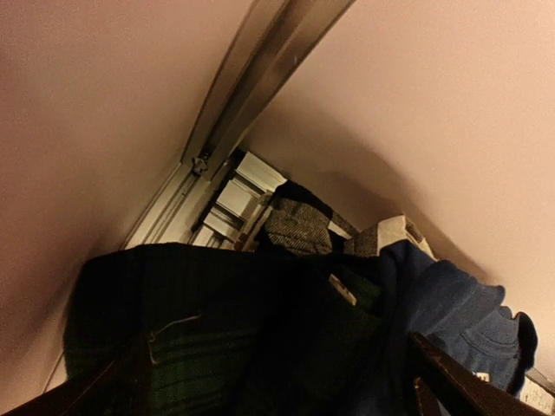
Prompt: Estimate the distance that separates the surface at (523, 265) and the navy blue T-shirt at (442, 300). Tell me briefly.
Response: approx 16.9 centimeters

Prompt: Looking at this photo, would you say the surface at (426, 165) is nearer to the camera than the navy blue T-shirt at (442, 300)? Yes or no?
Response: no

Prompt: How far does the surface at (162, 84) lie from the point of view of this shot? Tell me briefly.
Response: 8.4 centimeters or so.

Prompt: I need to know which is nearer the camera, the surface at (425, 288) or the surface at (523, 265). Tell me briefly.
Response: The nearer one is the surface at (425, 288).

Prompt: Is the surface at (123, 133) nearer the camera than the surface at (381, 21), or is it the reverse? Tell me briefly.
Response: Closer: the surface at (123, 133)

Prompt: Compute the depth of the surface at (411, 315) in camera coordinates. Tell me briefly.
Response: 9.3 centimeters or so.

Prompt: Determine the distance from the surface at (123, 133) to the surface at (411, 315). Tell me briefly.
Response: Straight line: 11.3 centimeters.

